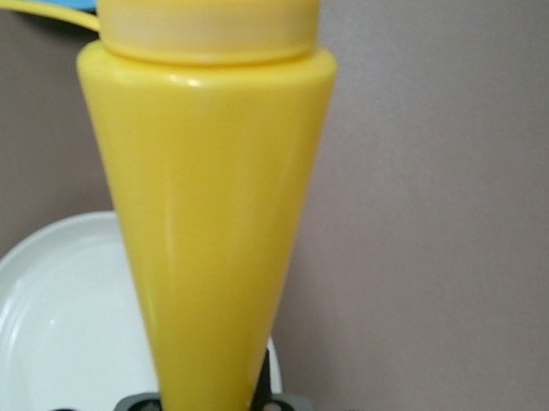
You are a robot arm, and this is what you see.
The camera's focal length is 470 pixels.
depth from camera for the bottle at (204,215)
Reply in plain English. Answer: About 73 mm from the camera.
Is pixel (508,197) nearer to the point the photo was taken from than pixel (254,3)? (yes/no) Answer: No.
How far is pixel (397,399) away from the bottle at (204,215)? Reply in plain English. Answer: Somewhere around 226 mm.
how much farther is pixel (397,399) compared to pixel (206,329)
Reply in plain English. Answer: Pixel (397,399) is 173 mm farther back.
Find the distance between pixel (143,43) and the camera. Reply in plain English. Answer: 64 mm or so.
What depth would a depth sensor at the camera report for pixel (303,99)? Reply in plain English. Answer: Its depth is about 84 mm.
